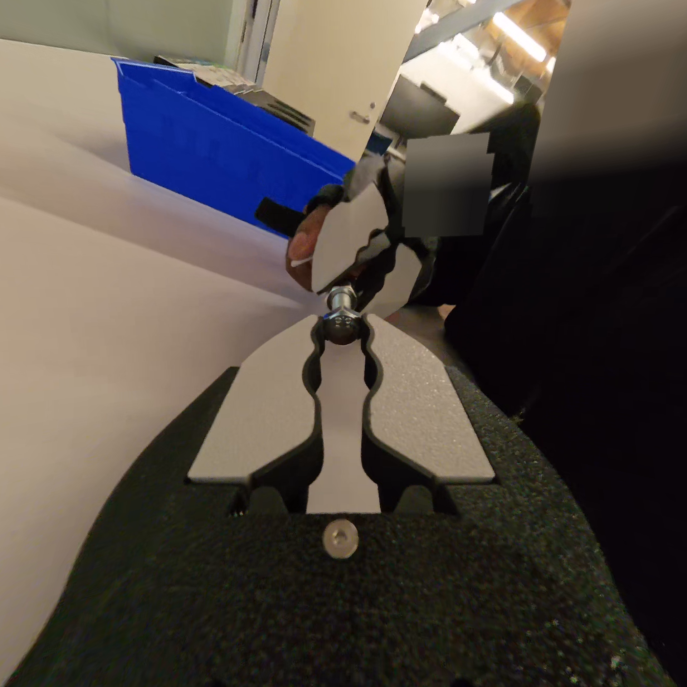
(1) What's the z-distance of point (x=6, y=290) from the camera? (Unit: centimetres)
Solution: Approximately 17.3 centimetres
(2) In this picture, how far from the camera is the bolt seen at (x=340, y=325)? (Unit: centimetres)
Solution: Approximately 12.0 centimetres
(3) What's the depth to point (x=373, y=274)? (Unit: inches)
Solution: Approximately 7.6 inches
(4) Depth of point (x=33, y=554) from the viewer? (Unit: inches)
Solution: Approximately 4.2 inches
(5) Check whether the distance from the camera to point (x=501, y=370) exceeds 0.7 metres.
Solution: No
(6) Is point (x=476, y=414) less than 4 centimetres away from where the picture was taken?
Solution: No
